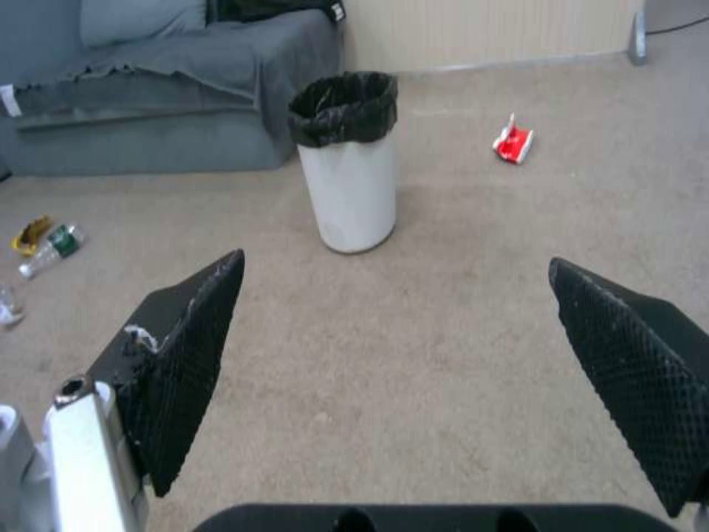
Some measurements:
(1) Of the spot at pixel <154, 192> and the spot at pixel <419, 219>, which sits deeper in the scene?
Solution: The spot at pixel <154, 192>
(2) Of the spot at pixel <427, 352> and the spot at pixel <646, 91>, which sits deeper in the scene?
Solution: The spot at pixel <646, 91>
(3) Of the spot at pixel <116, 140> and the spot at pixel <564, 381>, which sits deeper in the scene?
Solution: The spot at pixel <116, 140>
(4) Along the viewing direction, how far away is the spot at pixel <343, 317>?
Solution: 733 millimetres
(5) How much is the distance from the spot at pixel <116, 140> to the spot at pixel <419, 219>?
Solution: 1234 millimetres
